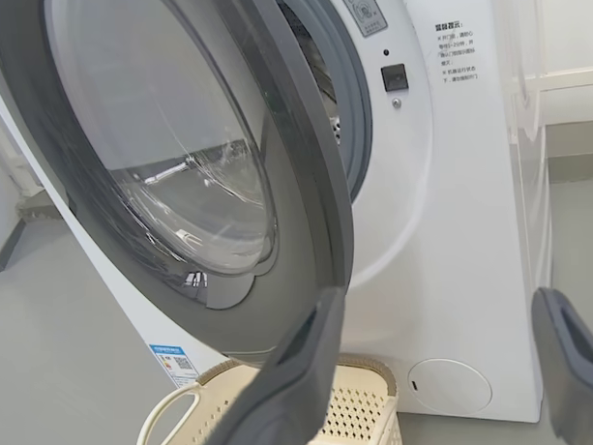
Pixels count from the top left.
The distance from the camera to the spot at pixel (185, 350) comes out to 73.0 cm.
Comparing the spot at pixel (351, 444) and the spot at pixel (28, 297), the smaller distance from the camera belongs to the spot at pixel (351, 444).
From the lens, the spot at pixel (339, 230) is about 29.5 cm away.
